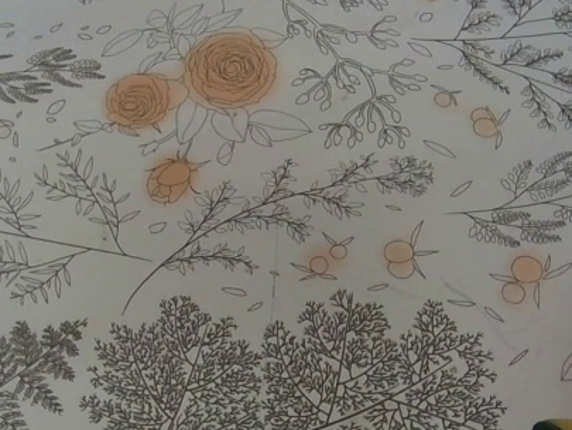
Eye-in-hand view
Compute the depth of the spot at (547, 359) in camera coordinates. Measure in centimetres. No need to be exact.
20 cm

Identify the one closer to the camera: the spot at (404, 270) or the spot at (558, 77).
the spot at (404, 270)

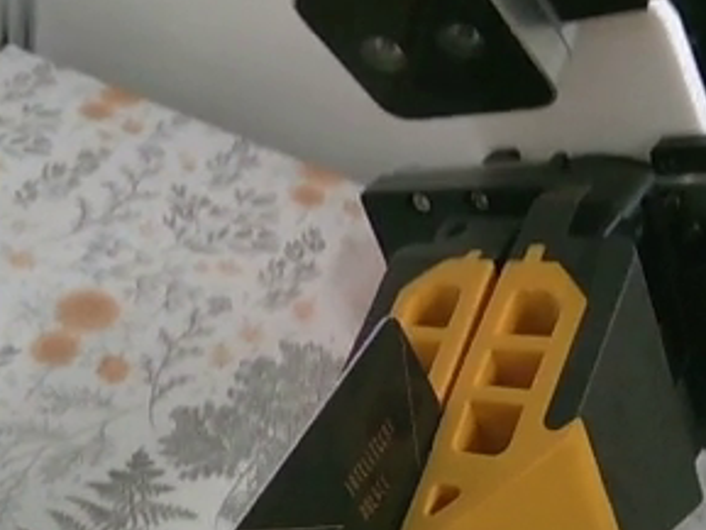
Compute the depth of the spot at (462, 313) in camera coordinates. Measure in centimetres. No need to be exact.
19 cm

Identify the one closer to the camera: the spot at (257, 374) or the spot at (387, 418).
the spot at (387, 418)

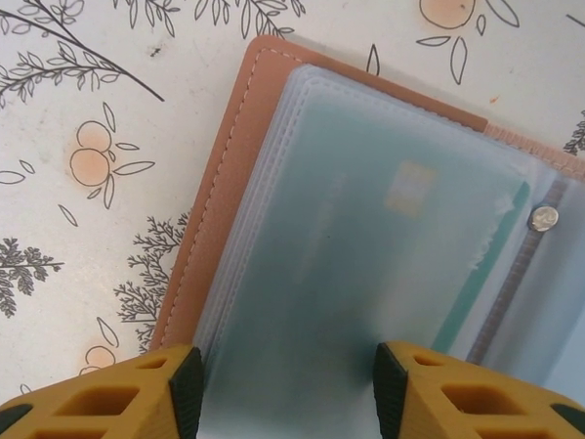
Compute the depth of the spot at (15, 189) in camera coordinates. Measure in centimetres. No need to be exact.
10 cm

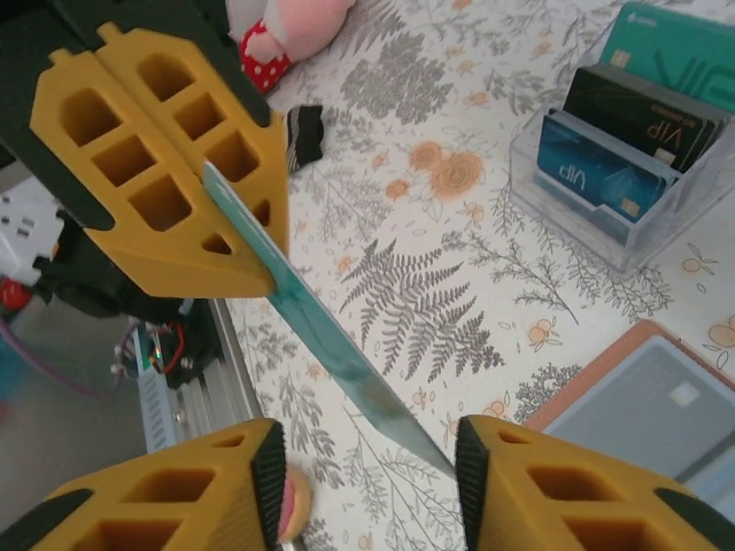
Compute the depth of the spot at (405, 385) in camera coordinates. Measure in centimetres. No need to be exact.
33 cm

